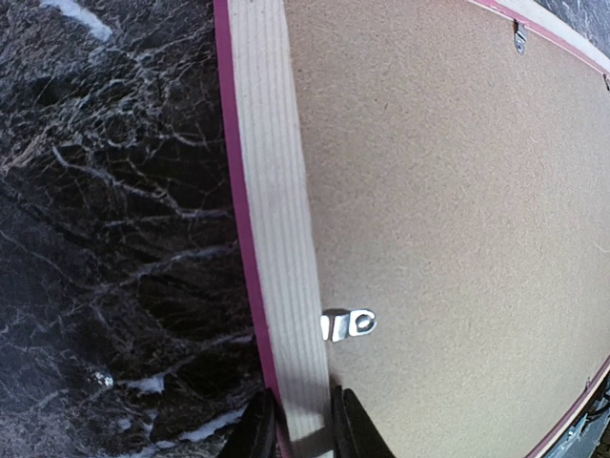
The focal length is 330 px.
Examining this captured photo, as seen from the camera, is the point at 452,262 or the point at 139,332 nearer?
the point at 139,332

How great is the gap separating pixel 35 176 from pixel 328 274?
3.47 inches

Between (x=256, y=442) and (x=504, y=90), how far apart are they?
156 mm

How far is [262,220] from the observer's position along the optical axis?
7.8 cm

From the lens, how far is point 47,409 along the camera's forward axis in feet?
0.24

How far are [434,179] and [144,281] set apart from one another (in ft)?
0.32

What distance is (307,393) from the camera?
0.285 feet

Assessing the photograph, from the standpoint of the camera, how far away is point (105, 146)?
0.07 meters

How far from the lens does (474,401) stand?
0.436 ft

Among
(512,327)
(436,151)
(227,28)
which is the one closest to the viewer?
(227,28)

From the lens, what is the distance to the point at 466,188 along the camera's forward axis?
0.11 m

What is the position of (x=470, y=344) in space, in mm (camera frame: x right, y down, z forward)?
(76, 50, 123)

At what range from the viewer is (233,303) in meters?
0.09

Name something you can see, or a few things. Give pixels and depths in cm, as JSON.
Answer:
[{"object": "small metal clip", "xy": [348, 324], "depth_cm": 9.9}]

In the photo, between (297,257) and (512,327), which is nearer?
(297,257)

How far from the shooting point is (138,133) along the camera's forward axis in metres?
0.08

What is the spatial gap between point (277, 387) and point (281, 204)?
0.165 ft

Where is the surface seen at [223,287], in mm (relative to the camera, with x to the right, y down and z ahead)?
(-21, 16, 90)
